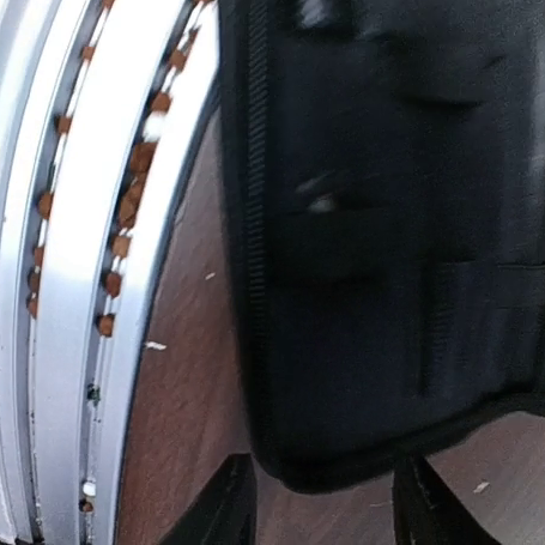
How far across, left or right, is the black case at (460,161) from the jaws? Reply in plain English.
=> 4.2 cm to the right, approximately.
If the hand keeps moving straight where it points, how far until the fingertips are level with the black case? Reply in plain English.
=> 5.9 cm in the pointing direction.
